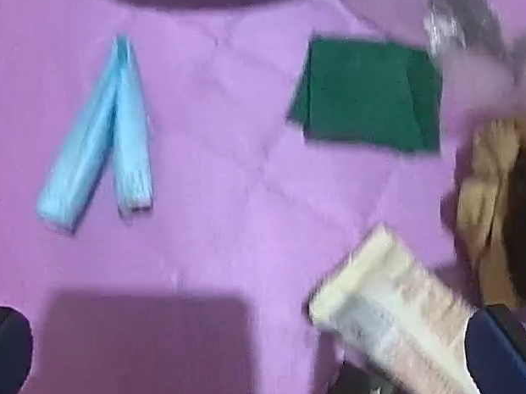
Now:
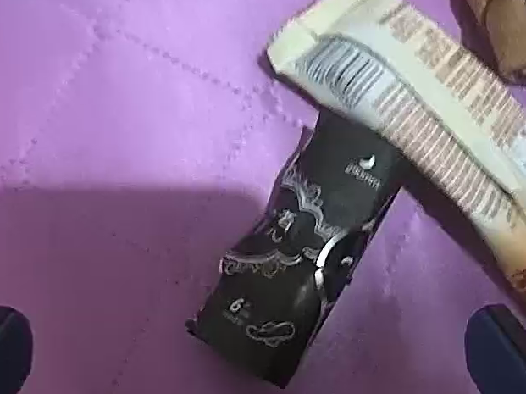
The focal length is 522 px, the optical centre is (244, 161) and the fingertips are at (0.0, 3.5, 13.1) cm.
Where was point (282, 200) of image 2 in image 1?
out of view
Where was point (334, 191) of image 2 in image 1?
out of view
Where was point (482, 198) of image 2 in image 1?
out of view
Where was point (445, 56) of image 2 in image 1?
[440, 311]
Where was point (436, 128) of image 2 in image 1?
[427, 368]
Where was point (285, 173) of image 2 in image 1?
out of view
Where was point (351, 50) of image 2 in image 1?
[371, 307]
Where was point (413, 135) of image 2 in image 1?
[410, 375]
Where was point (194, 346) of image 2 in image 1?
out of view
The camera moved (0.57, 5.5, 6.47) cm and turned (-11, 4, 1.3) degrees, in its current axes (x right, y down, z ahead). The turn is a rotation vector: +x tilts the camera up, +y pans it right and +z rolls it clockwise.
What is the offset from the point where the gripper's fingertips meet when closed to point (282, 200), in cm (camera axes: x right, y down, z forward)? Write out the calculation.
Same point in image 1: out of view, so can't triangulate
Estimated depth ≈ 14.7 cm
Right of the camera = (x - centre x) · depth / focal length = (282 - 244) · 14.7 / 522 = 1.1 cm
Down from the camera = (y - centre y) · depth / focal length = (200 - 161) · 14.7 / 522 = 1.1 cm
From the fingertips = (right, down, depth) - fingertips = (1.1, 1.1, 14.7) - (0.0, 3.5, 13.1) = (1.1, -2.4, 1.6) cm
Between the fingers? no
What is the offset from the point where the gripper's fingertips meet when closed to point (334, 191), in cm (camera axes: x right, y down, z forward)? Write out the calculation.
Same point in image 1: out of view, so can't triangulate
Estimated depth ≈ 14.2 cm
Right of the camera = (x - centre x) · depth / focal length = (334 - 244) · 14.2 / 522 = 2.4 cm
Down from the camera = (y - centre y) · depth / focal length = (191 - 161) · 14.2 / 522 = 0.8 cm
From the fingertips = (right, down, depth) - fingertips = (2.4, 0.8, 14.2) - (0.0, 3.5, 13.1) = (2.4, -2.7, 1.1) cm
Between the fingers? no
